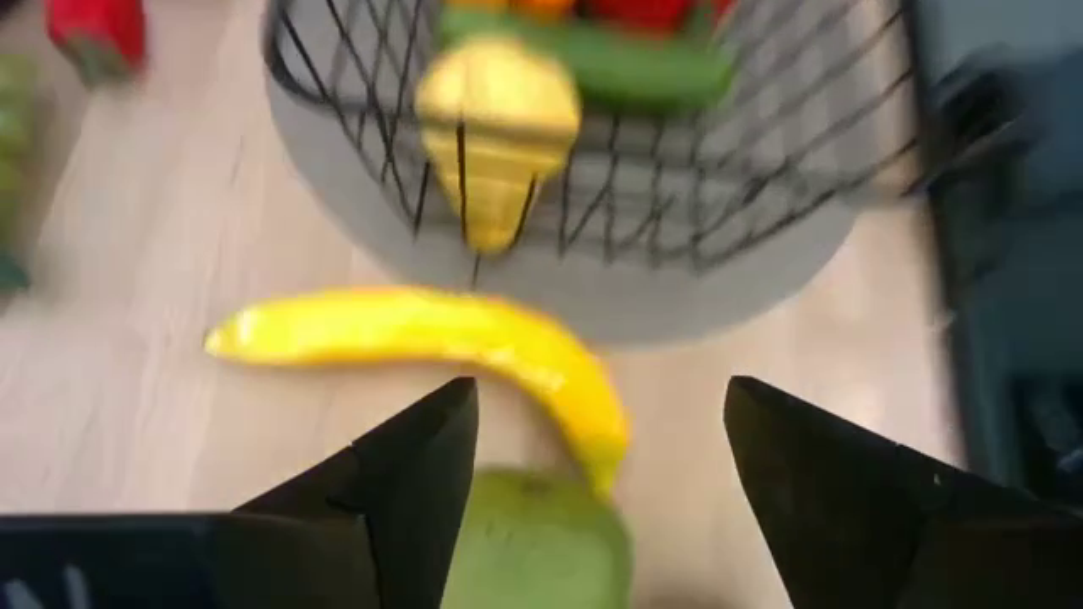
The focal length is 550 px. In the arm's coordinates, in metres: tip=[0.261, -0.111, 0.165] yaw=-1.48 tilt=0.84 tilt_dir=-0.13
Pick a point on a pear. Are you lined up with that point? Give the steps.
Pear: at (533, 542)
Going straight down, the gripper lands at: (504, 486)
Offset right in the image ≈ 0.010 m
Offset up in the image ≈ -0.020 m
Image right, in the arm's axes = (cos(yaw), sin(yaw)) = (cos(-1.48), sin(-1.48)) = (0.091, -0.996)
Image up, in the arm's axes = (-sin(yaw), cos(yaw)) = (0.996, 0.091)
Move = offset right × image right + offset up × image up = 0.010 × (0.091, -0.996) + (-0.020) × (0.996, 0.091) = (-0.019, -0.012) m
Goal = tip + move = (0.261, -0.111) + (-0.019, -0.012) = (0.242, -0.123) m
Distance to move = √((-0.019)² + (-0.012)²) = 0.022 m
Lined up (within 0.02 m)? 0.022 ≥ 0.02, so no
